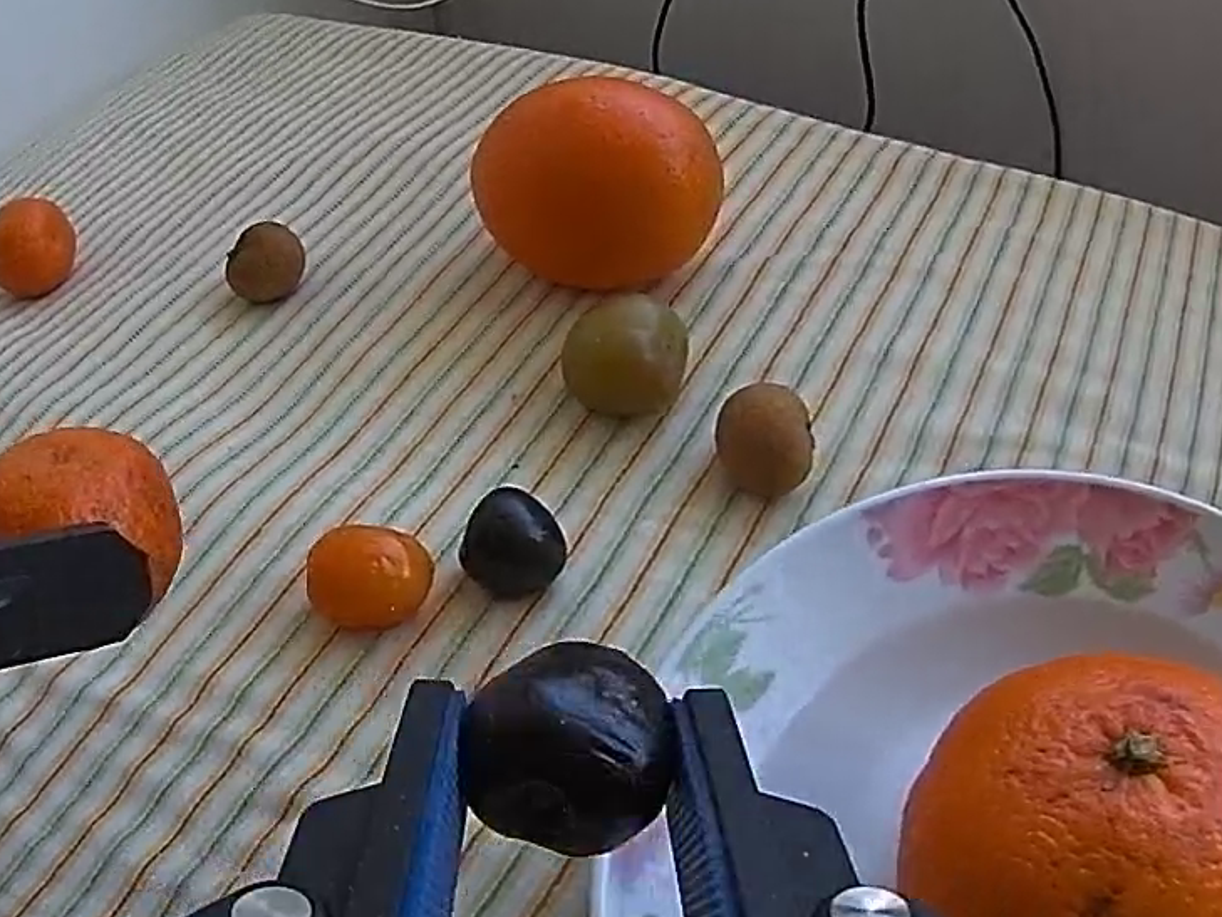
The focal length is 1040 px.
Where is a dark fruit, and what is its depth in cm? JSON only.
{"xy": [565, 770], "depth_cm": 11.6}
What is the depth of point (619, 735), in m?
0.118
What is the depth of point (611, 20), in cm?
57.1
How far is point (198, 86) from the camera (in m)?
0.472
